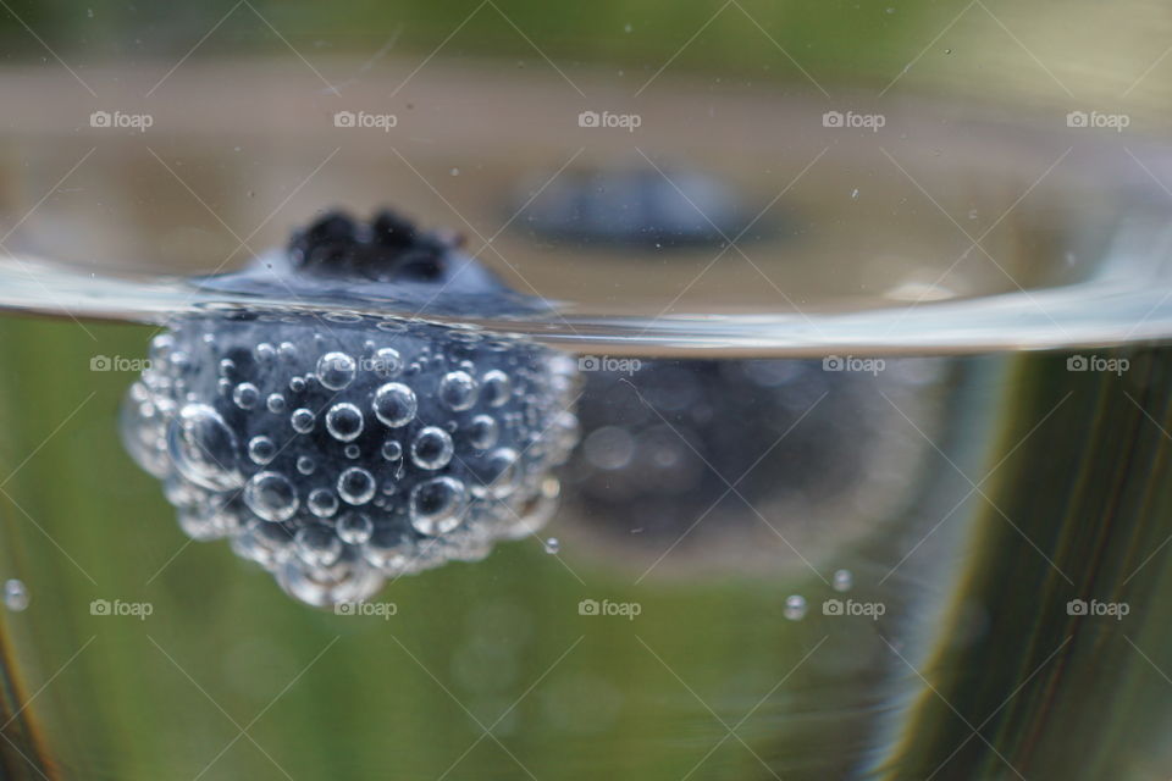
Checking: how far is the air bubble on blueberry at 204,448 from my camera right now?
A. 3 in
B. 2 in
B. 2 in
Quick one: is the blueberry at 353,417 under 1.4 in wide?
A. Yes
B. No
A. Yes
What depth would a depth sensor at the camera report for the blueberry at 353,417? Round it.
2 in
